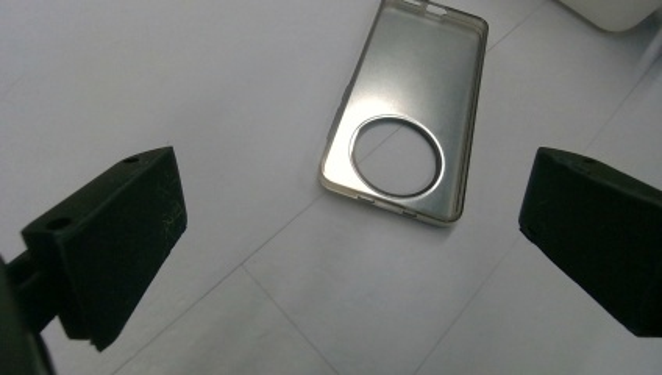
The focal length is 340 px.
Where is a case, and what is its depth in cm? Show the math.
Location: (406, 117)
Edge pixels: (348, 85), (474, 126)
Size in pixels = √((474 − 348)² + (126 − 85)²) = 133 px
Real size ≈ 8.4 cm
Depth = focal length × real size / size in pixels = 340 × 8.4 / 133 = 21.5 cm
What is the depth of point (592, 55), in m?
0.253
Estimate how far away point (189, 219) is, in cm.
17.2
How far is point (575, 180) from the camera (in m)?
0.073
